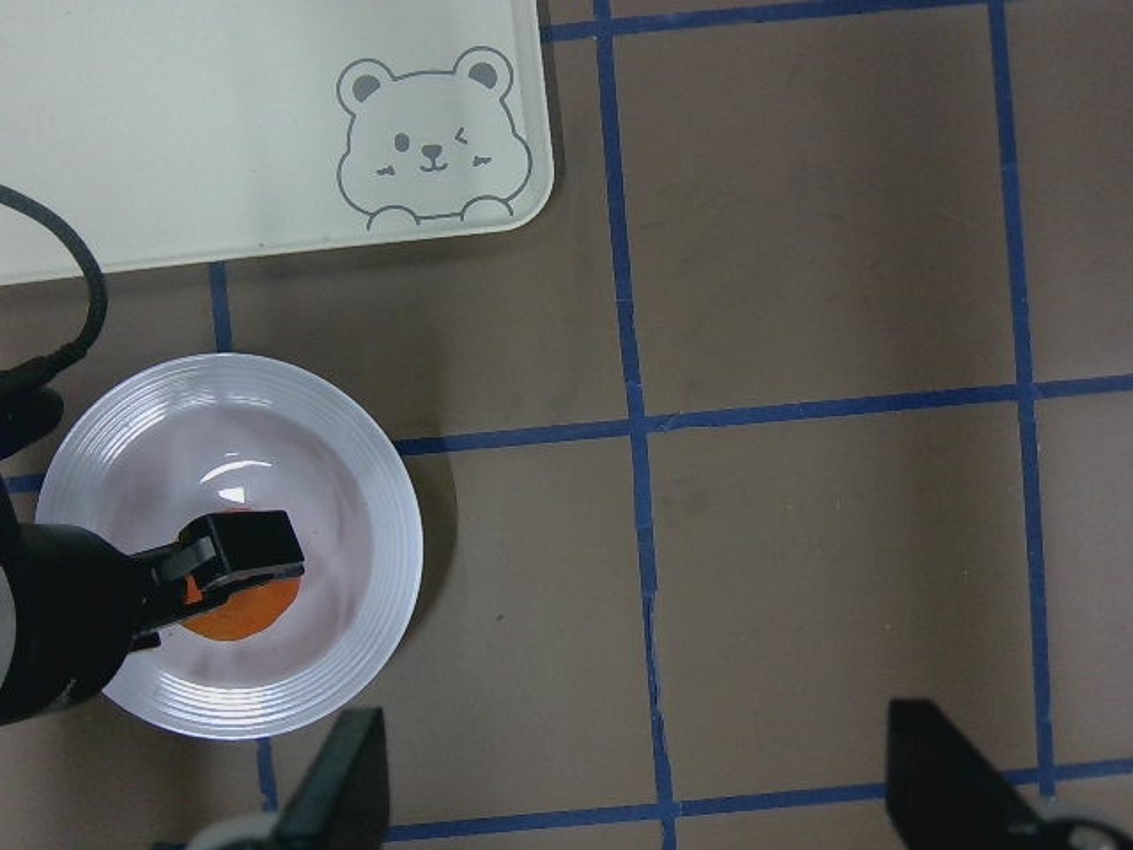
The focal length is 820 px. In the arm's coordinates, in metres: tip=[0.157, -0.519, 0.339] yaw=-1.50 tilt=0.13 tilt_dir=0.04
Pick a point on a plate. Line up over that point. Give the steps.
Plate: at (209, 432)
Going straight down, the gripper lands at: (590, 533)
Offset right in the image ≈ -0.222 m
Offset up in the image ≈ 0.066 m
Image right, in the arm's axes = (cos(yaw), sin(yaw)) = (cos(-1.50), sin(-1.50)) = (0.071, -0.997)
Image up, in the arm's axes = (-sin(yaw), cos(yaw)) = (0.997, 0.071)
Move = offset right × image right + offset up × image up = -0.222 × (0.071, -0.997) + 0.066 × (0.997, 0.071) = (0.050, 0.226) m
Goal = tip + move = (0.157, -0.519) + (0.050, 0.226) = (0.207, -0.293) m
Length of the move = √(0.050² + 0.226²) = 0.231 m
Lined up before moving (within 0.02 m)? 0.231 ≥ 0.02, so no
